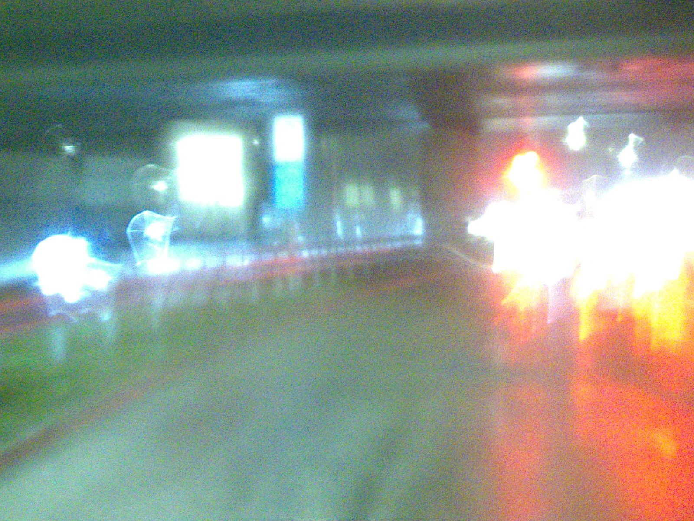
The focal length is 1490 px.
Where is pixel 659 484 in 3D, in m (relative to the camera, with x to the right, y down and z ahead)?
(1.98, 1.41, 9.45)

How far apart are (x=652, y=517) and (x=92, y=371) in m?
7.09

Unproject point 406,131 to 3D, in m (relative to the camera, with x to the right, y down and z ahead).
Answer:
(1.16, -2.52, 29.27)

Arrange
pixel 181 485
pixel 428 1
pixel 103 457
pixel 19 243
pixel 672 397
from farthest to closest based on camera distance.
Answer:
1. pixel 428 1
2. pixel 19 243
3. pixel 672 397
4. pixel 103 457
5. pixel 181 485

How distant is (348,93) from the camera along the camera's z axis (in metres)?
29.1

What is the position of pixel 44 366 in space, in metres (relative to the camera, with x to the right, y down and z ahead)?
(-3.01, 1.05, 14.78)

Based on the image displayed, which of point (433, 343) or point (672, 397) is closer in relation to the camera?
point (672, 397)

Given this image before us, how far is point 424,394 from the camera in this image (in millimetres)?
14057

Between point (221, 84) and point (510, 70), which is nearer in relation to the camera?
point (221, 84)

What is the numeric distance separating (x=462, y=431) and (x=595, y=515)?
3270 millimetres

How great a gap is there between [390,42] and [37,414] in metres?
24.0

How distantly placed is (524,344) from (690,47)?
1412 centimetres

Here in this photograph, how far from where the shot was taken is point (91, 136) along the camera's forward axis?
15606 millimetres

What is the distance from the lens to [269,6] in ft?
95.6

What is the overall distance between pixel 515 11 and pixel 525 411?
68.1 ft

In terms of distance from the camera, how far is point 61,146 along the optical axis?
15.6 metres

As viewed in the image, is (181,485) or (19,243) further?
(19,243)

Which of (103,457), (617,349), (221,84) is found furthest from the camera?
(221,84)

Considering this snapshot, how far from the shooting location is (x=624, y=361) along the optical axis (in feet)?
57.3

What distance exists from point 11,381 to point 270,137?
16.9 metres

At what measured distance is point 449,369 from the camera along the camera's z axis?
650 inches

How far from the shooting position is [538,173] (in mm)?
66251

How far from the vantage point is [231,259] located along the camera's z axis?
96.8 feet
